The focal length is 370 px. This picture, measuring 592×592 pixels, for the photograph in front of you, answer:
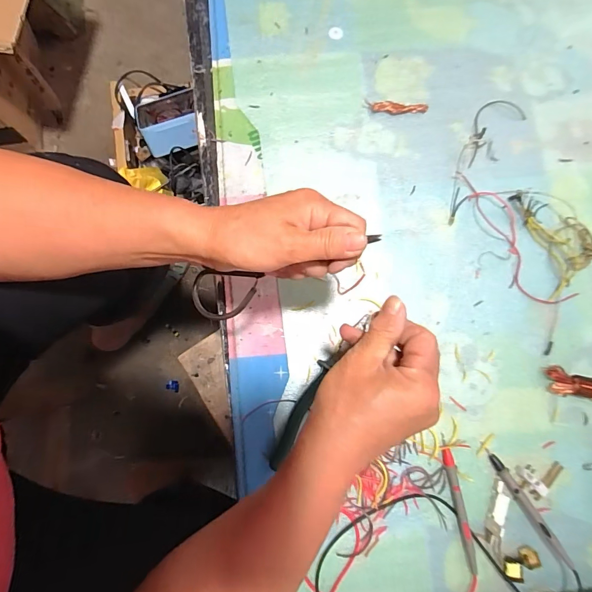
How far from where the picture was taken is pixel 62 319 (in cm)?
39.3

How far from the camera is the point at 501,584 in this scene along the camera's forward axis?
0.411 m

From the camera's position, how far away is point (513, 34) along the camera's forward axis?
51.4cm

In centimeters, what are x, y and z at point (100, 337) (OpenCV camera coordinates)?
(-34.9, 7.3, 67.4)

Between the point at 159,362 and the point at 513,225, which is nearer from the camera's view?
the point at 513,225

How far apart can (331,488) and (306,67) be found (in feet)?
1.694

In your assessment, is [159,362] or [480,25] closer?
[480,25]

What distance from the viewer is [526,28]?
1.692ft

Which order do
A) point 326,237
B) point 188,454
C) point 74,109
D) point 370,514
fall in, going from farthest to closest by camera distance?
point 74,109
point 188,454
point 370,514
point 326,237

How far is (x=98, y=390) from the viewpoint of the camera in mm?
721

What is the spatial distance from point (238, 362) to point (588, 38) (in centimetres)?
66.0

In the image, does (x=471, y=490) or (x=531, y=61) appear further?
(x=531, y=61)

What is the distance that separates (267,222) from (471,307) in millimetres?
317

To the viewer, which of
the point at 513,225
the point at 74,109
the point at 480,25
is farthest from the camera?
the point at 74,109

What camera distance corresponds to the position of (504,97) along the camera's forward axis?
0.496 metres

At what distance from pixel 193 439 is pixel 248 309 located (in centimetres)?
36.0

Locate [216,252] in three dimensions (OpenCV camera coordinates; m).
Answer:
(-0.056, -0.031, 0.260)

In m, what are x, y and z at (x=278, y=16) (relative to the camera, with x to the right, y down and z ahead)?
(-0.025, -0.399, 0.518)

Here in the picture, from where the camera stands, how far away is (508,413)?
0.435 m

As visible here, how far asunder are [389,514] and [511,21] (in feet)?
2.228

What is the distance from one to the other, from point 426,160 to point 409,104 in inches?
3.30

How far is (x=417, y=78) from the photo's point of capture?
504 millimetres

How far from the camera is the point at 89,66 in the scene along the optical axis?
32.60 inches
